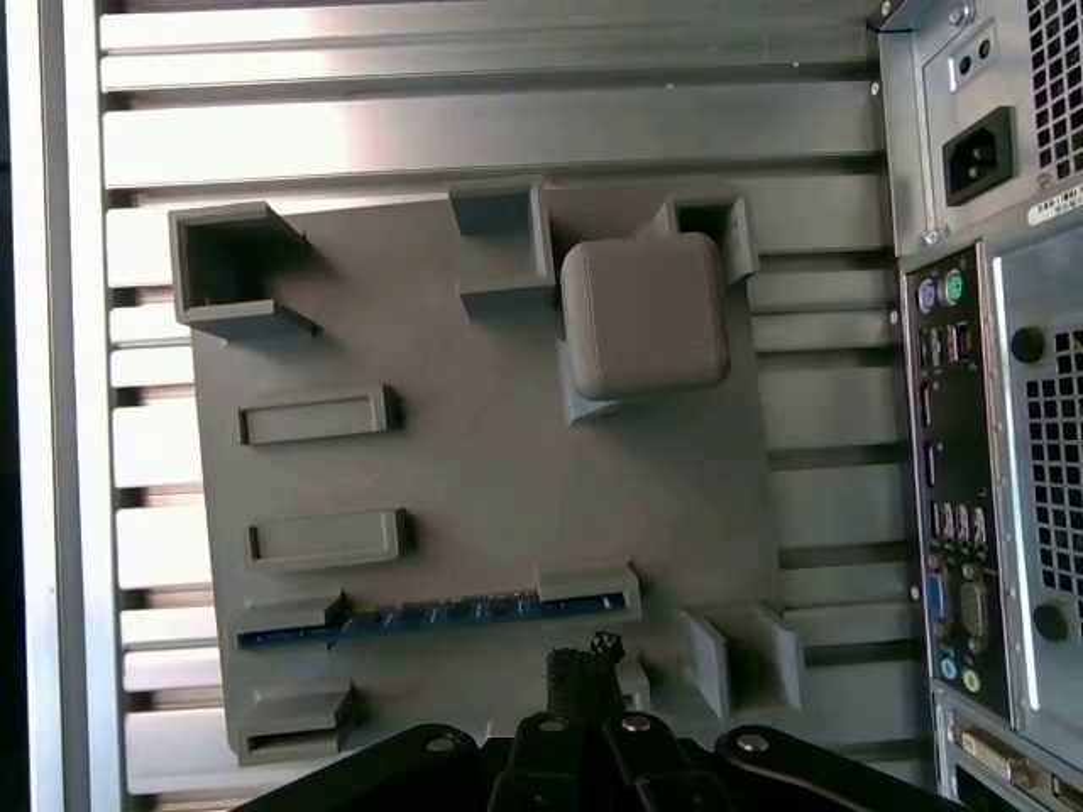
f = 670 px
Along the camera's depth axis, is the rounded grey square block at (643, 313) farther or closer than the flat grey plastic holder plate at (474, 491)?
closer

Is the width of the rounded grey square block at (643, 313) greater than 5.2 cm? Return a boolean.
false

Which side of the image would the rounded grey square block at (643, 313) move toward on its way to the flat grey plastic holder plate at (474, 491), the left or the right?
left

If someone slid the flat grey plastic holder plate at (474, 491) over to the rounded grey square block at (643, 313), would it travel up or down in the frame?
up

